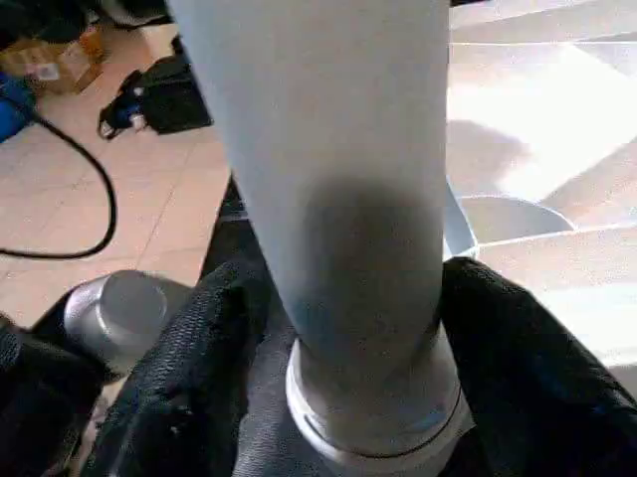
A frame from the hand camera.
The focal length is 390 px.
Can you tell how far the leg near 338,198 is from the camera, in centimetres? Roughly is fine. Roughly 7 centimetres.
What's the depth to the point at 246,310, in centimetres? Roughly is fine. Roughly 8 centimetres.
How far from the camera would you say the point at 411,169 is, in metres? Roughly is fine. Roughly 0.07 metres.
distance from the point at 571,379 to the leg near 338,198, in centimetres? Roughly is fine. Roughly 5 centimetres.
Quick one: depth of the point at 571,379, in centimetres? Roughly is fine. Roughly 6 centimetres.
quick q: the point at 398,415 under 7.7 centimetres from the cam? Nope.
